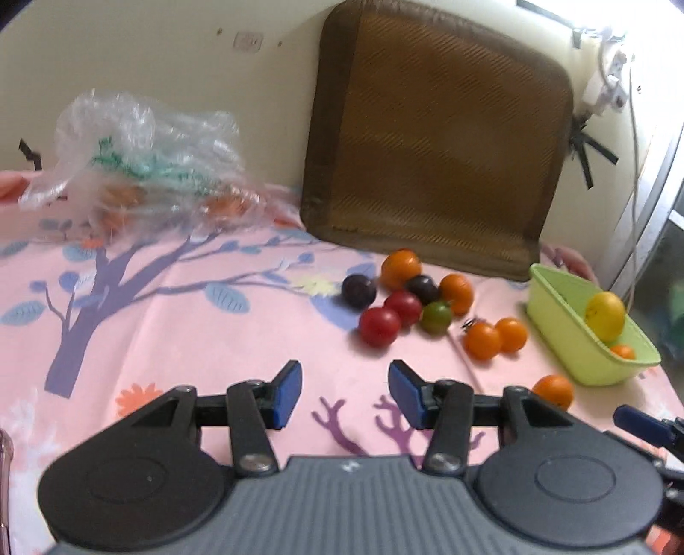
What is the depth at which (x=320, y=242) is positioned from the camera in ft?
1.148

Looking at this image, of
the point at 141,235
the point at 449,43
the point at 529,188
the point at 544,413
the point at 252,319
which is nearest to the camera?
the point at 544,413

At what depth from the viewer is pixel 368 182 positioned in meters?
0.386

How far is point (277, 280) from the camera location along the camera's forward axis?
266mm

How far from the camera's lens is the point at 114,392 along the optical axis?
0.445 ft

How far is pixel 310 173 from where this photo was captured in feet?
1.233

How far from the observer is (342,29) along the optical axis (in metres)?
0.267

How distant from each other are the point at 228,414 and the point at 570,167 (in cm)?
57.9

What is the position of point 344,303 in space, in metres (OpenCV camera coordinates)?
(-0.004, 0.008, 0.262)

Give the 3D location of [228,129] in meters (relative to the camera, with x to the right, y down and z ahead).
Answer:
(-0.139, -0.187, 0.310)

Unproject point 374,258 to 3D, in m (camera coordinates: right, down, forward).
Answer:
(0.026, -0.037, 0.342)

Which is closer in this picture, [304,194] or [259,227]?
[259,227]

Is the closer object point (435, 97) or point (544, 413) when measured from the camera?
point (544, 413)

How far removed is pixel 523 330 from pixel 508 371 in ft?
0.142

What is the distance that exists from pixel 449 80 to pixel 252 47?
0.782 ft

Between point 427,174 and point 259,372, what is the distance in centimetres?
32.5

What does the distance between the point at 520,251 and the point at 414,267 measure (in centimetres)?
27.7

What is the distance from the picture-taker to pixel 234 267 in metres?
0.264

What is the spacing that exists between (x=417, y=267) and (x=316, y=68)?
0.260 metres

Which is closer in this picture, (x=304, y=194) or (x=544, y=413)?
(x=544, y=413)

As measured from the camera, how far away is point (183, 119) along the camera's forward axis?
0.260 metres

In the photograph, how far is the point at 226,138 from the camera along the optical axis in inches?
12.25

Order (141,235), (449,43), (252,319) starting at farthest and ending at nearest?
(449,43) → (141,235) → (252,319)
